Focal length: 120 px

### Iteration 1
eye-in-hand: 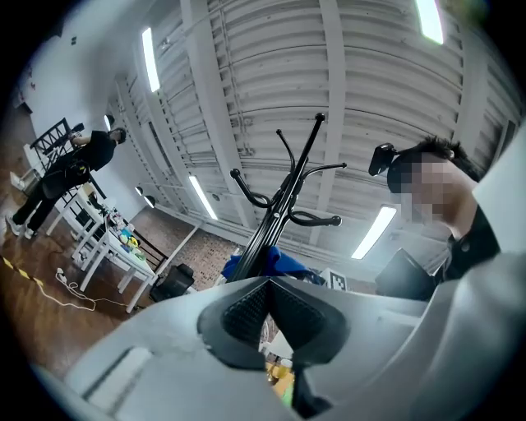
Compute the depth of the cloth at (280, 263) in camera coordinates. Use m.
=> Maybe 0.23 m.
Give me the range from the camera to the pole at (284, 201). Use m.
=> I'd say 0.28 m.
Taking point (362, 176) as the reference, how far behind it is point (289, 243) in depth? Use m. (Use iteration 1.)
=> 1.25 m.
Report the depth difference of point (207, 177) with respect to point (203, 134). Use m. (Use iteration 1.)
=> Roughly 0.88 m.

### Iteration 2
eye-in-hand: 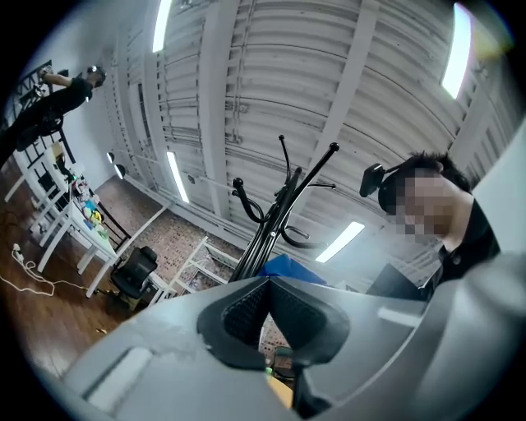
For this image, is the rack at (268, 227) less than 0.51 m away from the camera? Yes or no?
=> Yes.
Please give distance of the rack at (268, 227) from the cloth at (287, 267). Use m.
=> Best guess: 0.10 m.
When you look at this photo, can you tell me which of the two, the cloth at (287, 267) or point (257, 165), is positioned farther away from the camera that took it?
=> Point (257, 165) is the farther one.

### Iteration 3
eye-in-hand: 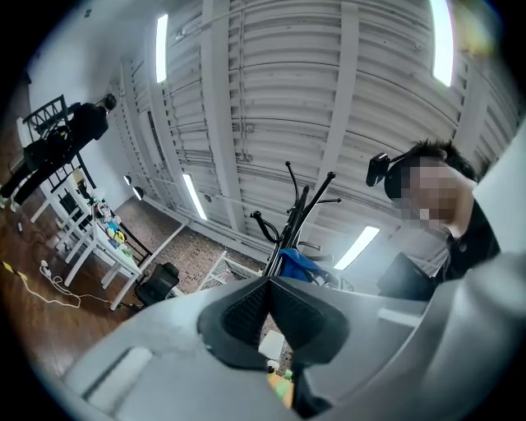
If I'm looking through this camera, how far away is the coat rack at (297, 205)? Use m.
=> I'd say 0.47 m.
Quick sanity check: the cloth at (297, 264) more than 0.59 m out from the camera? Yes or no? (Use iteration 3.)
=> No.
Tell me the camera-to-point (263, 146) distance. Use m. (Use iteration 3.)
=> It's roughly 1.78 m from the lens.
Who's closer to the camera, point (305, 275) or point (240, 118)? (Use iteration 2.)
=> Pretty sure it's point (305, 275).
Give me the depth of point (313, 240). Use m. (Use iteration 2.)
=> Somewhere near 2.72 m.
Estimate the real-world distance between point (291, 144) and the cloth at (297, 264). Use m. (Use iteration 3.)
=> ~1.76 m
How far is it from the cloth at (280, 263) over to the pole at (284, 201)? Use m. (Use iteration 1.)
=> Around 0.13 m, point to point.
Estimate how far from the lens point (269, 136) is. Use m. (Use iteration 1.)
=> I'd estimate 1.66 m.
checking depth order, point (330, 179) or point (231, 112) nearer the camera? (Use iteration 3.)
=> Looks like point (330, 179).
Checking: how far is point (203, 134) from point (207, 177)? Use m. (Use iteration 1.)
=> Around 1.11 m, point to point.
